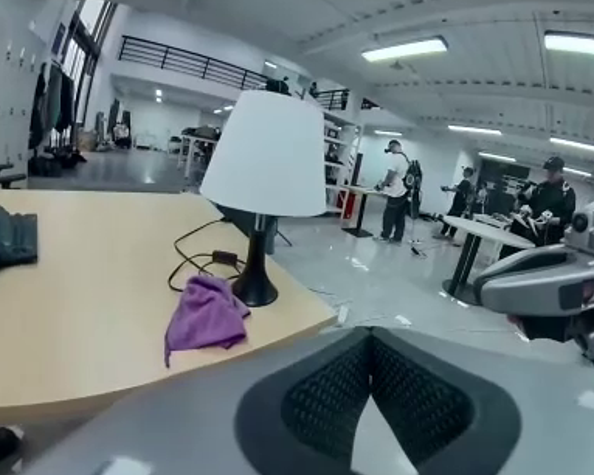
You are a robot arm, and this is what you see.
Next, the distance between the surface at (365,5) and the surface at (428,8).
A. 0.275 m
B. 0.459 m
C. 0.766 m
C

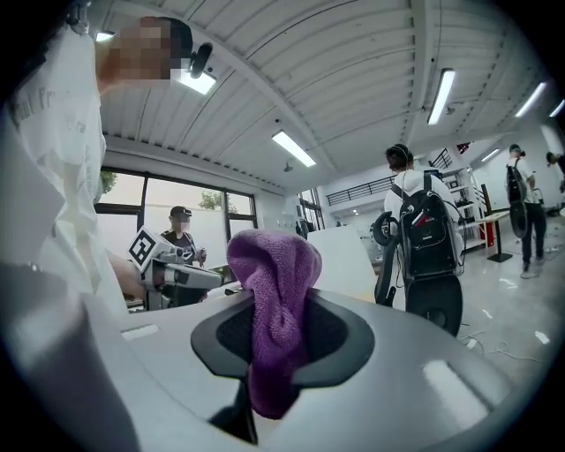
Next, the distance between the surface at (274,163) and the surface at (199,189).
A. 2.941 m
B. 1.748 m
B

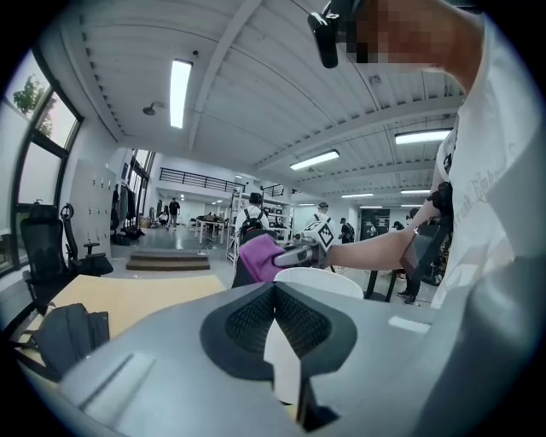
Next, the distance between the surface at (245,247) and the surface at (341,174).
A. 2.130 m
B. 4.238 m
B

